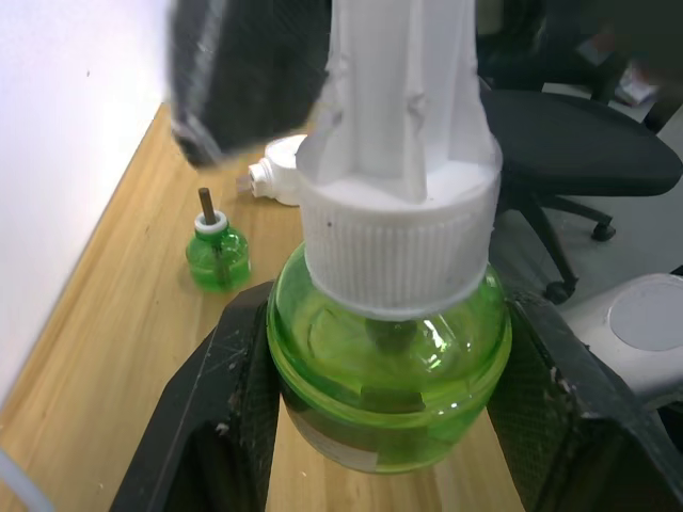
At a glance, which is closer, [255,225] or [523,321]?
[523,321]

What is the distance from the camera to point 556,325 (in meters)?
0.07

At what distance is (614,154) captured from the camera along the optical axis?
2.786 ft

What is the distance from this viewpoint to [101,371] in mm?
256

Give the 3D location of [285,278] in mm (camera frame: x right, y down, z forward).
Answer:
(-9, 5, 72)

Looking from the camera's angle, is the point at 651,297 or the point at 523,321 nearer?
the point at 523,321

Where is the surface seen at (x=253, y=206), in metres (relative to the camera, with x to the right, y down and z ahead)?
(-0.075, -0.038, 0.376)

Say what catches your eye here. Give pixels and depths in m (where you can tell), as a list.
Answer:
- white ribbed cap [398, 229]: 0.052 m
- white heater [280, 181]

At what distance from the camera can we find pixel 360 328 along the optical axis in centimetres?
6.2

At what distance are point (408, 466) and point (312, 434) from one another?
0.059 feet

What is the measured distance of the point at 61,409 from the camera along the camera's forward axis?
0.781 ft

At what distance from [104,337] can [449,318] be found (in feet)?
0.91

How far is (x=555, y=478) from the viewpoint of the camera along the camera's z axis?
0.200 feet

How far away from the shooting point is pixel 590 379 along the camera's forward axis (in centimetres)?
6.0

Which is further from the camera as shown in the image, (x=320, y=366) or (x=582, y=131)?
(x=582, y=131)

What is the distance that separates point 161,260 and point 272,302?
0.29 m

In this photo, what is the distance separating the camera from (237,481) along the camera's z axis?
6.0 centimetres
